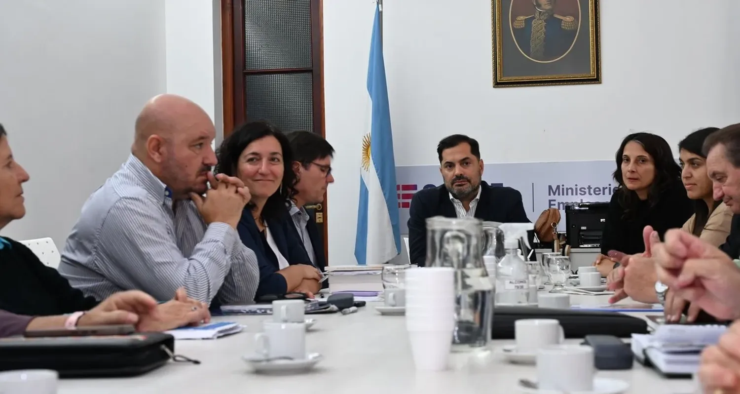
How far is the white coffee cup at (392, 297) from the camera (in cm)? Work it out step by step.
Endpoints: (383, 297), (405, 297)
True size ~ 6.1 cm
Apparent size = 405 - 383 = 22 px
Focal length ~ 780 px
Distance from the camera = focal length * true size / apparent size = 780 * 6.1 / 22 = 216.3 cm
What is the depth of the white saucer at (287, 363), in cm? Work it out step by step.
Endpoints: (245, 361), (322, 357)
True size ~ 12.3 cm
Apparent size = sqrt((322 - 245)**2 + (361 - 357)**2) = 77 px
Distance from the camera = focal length * true size / apparent size = 780 * 12.3 / 77 = 124.6 cm
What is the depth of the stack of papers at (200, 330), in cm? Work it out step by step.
Endpoints: (174, 337), (243, 325)
True size ~ 15.5 cm
Apparent size = sqrt((243 - 174)**2 + (337 - 325)**2) = 70 px
Distance from the camera = focal length * true size / apparent size = 780 * 15.5 / 70 = 172.7 cm
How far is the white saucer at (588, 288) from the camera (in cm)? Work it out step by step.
Endpoints: (573, 287), (606, 286)
True size ~ 12.2 cm
Apparent size = sqrt((606 - 573)**2 + (287 - 286)**2) = 33 px
Distance from the camera = focal length * true size / apparent size = 780 * 12.2 / 33 = 288.4 cm
